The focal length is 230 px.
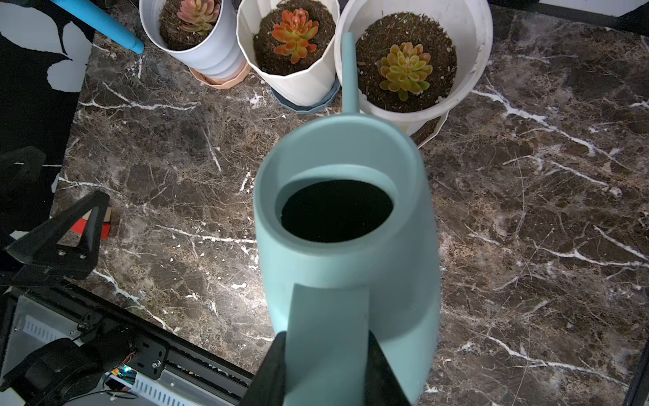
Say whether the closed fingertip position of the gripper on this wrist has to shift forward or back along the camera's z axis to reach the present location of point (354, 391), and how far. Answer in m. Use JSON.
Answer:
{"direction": "back", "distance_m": 0.030}

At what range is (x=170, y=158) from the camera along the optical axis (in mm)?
457

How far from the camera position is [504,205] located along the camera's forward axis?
36.7cm

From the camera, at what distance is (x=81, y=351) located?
381 mm

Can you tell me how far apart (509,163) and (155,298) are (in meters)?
0.691

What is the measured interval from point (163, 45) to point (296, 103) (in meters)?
0.207

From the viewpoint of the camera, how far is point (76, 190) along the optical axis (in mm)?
492

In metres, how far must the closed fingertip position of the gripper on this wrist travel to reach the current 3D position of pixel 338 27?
0.298

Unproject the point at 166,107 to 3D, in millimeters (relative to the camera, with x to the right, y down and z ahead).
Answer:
(-312, -191, 459)

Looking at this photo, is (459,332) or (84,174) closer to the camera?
(459,332)

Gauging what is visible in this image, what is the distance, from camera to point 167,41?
0.352 meters

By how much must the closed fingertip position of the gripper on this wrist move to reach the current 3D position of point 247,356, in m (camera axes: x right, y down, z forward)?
(-0.140, 0.211, 0.337)

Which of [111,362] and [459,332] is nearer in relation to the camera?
[459,332]

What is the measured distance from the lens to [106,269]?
0.480 meters

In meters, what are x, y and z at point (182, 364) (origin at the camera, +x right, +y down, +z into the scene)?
(-0.277, 0.289, 0.453)

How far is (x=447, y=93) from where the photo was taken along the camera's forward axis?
0.967ft

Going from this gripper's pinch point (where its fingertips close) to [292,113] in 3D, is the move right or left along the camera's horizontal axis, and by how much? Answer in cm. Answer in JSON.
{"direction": "left", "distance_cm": 5.5}

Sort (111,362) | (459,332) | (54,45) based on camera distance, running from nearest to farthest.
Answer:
(459,332) → (111,362) → (54,45)

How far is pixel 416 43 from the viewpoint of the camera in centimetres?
29.6

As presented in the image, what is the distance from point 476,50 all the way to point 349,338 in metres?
0.311

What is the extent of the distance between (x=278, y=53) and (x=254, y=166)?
0.594ft

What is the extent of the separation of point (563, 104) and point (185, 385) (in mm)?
812

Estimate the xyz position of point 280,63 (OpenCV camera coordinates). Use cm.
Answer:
(-6.0, -19.6, 33.0)

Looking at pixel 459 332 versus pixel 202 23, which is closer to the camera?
pixel 202 23

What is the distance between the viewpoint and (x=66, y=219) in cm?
21.7

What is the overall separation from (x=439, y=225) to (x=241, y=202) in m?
0.356

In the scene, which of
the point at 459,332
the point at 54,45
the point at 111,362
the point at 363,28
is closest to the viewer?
the point at 363,28
